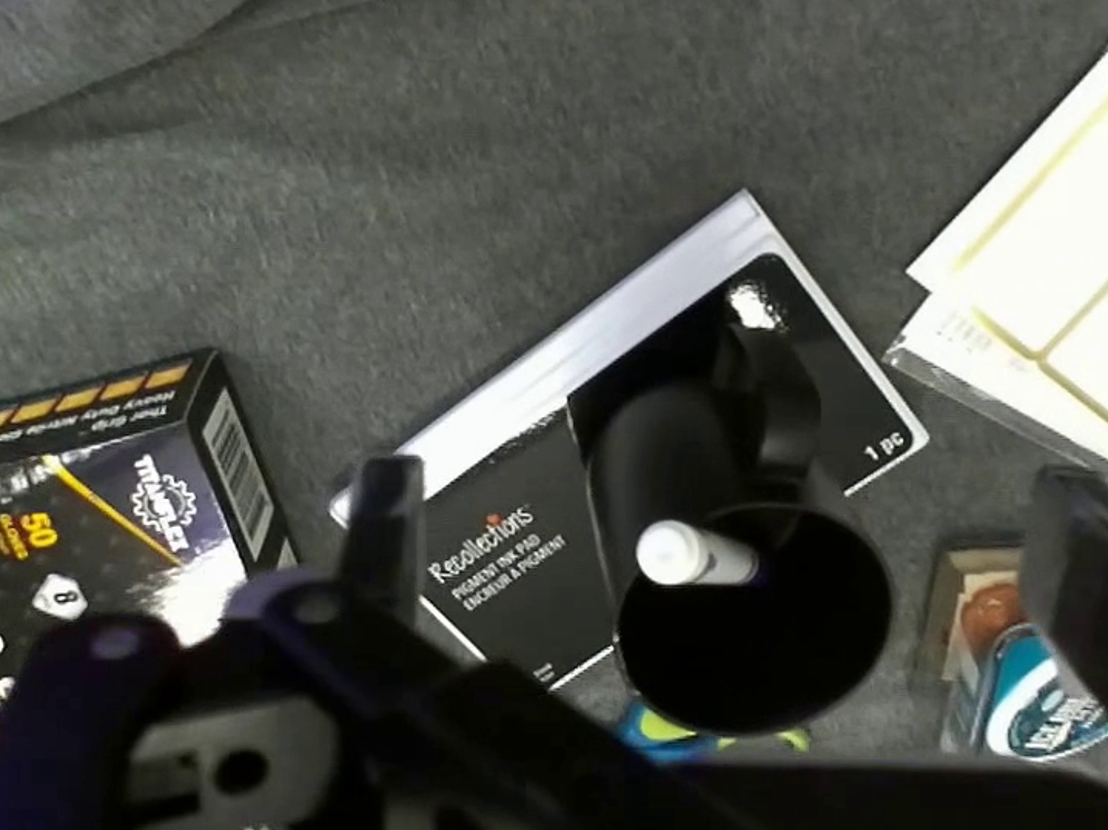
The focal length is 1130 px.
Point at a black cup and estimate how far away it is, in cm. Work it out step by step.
Location: (754, 652)
Opposite edges: (659, 710), (857, 532)
Size in pixels = √((857 - 659)² + (710 - 532)²) = 266 px
Actual size ≈ 8.3 cm
Distance = focal length × actual size / size in pixels = 1130 × 8.3 / 266 = 35.3 cm
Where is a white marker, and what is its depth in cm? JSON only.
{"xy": [686, 556], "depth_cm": 29.0}
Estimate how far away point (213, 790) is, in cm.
11.2
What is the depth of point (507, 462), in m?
0.440
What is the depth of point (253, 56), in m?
0.385
